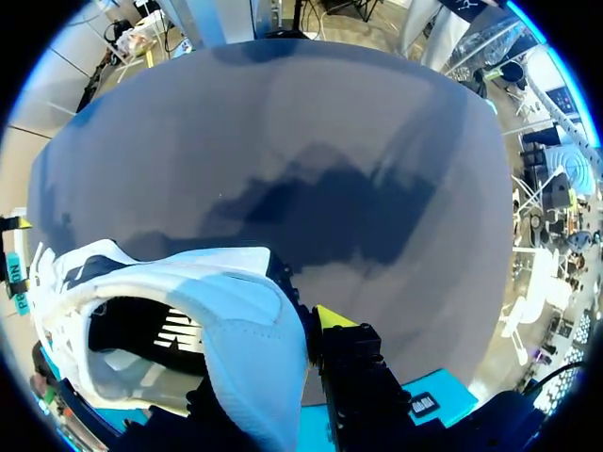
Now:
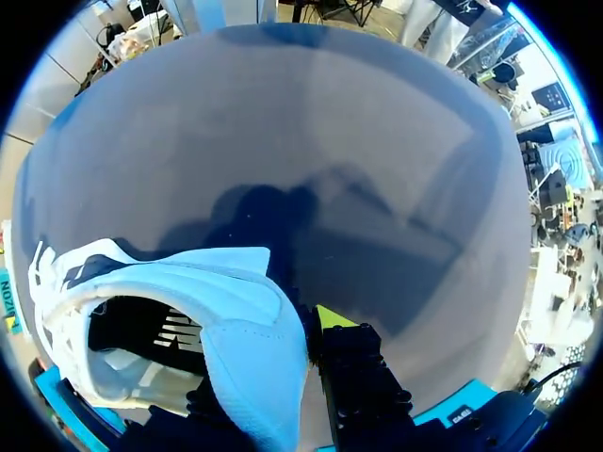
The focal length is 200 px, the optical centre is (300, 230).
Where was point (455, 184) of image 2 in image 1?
[401, 171]
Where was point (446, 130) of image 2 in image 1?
[398, 124]
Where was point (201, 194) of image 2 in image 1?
[191, 180]
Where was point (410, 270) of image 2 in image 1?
[345, 241]
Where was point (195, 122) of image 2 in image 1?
[189, 130]
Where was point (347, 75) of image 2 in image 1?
[303, 85]
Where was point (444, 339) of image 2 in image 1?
[392, 313]
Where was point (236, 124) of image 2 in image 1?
[215, 132]
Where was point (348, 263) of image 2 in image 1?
[288, 230]
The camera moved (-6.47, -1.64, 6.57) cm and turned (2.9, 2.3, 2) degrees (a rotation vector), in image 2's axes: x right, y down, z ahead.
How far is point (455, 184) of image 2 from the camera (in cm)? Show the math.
In image 1: (401, 171)
Lens distortion: too large to triangulate
Estimated depth ~ 18.8 cm
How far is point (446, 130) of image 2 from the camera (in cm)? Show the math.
In image 1: (398, 124)
Lens distortion: too large to triangulate
Estimated depth ~ 18.8 cm
